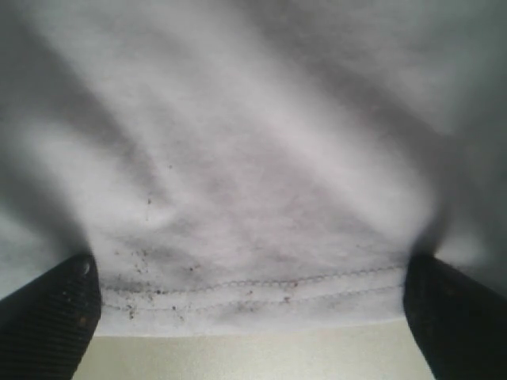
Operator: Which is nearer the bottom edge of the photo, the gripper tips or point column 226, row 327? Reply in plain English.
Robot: Point column 226, row 327 is nearer the bottom of the photo than the gripper tips.
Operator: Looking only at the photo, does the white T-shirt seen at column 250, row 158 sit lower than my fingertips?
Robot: No.
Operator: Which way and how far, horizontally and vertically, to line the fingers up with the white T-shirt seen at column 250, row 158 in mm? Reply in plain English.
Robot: The horizontal and vertical correction to target the white T-shirt seen at column 250, row 158 is 2 millimetres to the left and 40 millimetres up.
